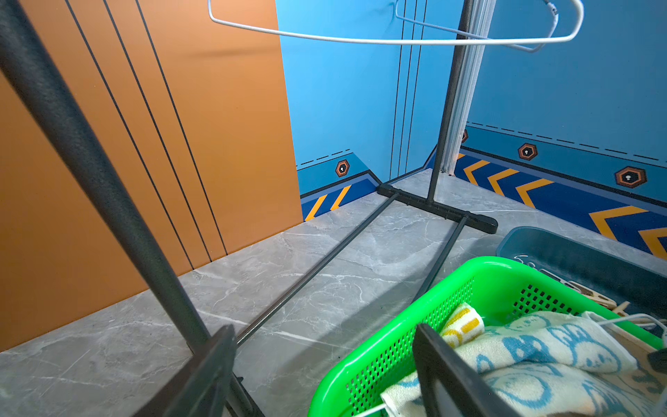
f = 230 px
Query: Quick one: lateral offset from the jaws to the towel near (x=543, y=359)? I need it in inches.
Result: 8.9 in to the right.
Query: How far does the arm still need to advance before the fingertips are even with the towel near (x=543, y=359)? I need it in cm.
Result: Around 8.6 cm.
